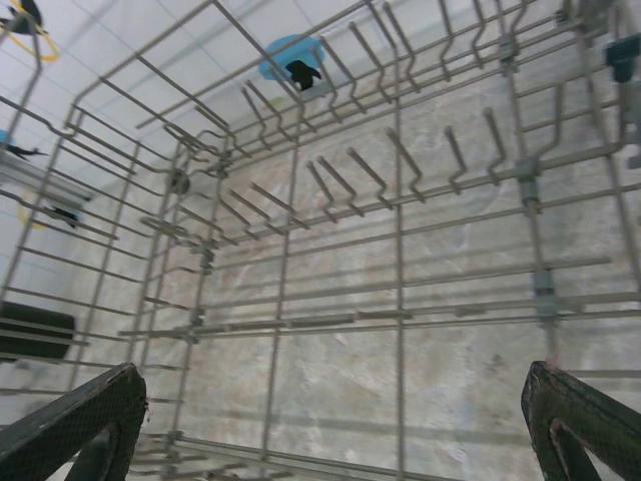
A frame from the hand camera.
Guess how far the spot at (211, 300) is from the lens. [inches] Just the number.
17.1

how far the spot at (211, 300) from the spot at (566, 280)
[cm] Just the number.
33.9

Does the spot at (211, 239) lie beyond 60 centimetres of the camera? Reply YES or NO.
NO

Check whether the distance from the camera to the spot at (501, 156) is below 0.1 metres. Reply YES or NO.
NO

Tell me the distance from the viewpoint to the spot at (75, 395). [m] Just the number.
0.074

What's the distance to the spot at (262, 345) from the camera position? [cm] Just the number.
36.9

